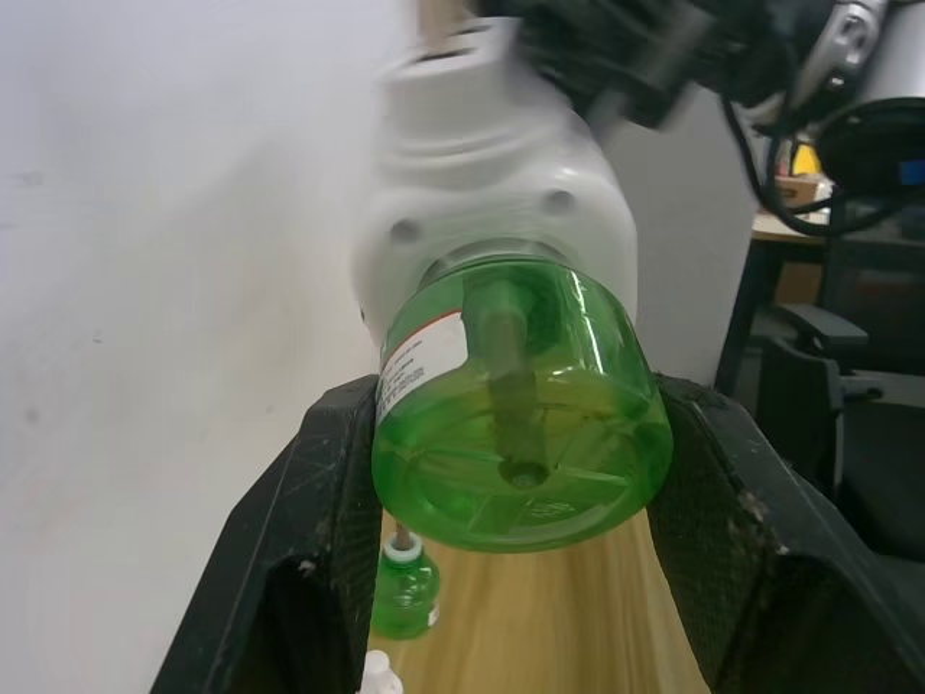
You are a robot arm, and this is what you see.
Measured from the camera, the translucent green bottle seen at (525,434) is 7.2 centimetres away.
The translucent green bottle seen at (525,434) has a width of 3.7 centimetres.
